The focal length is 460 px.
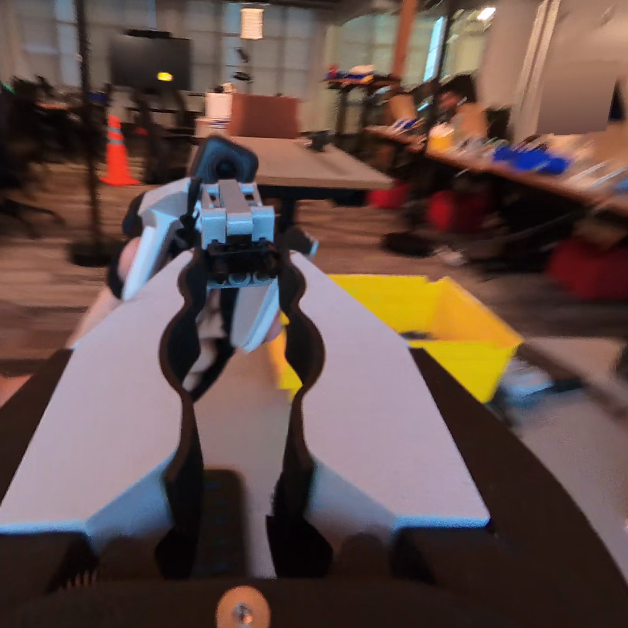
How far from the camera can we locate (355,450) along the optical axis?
0.076 metres

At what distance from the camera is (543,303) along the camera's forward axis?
2.931 meters

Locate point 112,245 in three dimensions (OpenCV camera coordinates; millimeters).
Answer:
(-1331, -450, 2837)

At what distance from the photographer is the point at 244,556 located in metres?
0.386

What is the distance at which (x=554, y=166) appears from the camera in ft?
9.133

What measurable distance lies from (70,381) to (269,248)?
3.21 inches

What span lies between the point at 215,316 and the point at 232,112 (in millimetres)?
2815

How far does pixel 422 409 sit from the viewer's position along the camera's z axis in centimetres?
8.5

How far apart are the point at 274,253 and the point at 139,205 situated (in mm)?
120

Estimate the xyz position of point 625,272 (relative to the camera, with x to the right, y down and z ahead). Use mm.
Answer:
(1745, -253, 2962)

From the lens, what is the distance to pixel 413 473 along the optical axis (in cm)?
7.3

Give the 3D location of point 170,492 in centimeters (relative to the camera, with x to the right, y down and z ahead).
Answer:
(-2.2, 2.7, 6.9)

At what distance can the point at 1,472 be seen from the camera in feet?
0.213

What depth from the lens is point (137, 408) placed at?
78 mm

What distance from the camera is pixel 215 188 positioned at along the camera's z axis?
0.528ft
